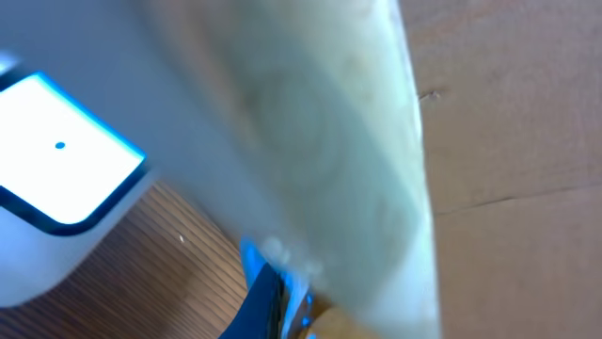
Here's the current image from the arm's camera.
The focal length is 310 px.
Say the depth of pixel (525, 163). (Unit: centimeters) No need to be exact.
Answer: 20cm
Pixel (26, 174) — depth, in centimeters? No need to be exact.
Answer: 13cm
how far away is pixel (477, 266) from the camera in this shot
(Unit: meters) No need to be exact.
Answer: 0.26m
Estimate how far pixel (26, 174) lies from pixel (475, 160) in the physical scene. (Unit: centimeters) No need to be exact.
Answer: 25cm
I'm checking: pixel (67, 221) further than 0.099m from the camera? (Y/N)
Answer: Y
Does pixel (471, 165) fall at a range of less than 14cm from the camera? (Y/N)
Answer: N
